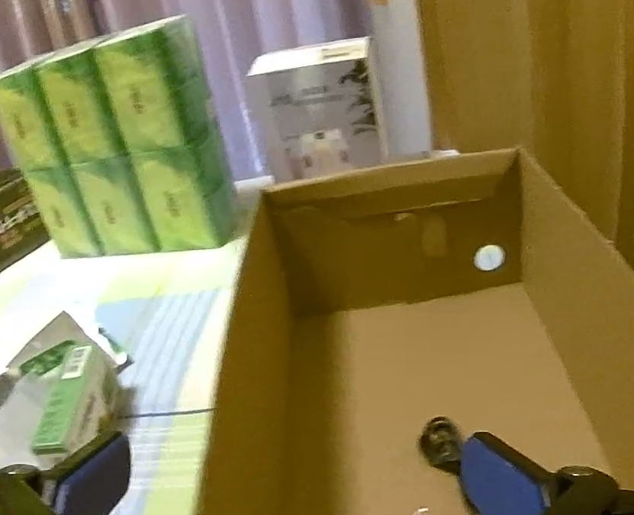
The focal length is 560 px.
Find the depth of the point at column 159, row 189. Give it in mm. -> The point at column 159, row 189 has a depth from the camera of 626 mm.
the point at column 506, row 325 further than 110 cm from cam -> no
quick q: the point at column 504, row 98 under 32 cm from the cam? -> no
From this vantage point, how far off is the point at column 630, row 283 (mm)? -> Looking through the camera, the point at column 630, row 283 is about 262 mm away.
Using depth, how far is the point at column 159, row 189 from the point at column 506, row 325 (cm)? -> The point at column 506, row 325 lies at a distance from the point at column 159, row 189 of about 39.9 cm.
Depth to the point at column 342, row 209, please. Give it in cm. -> The camera is separated from the point at column 342, row 209 by 45.1 cm.
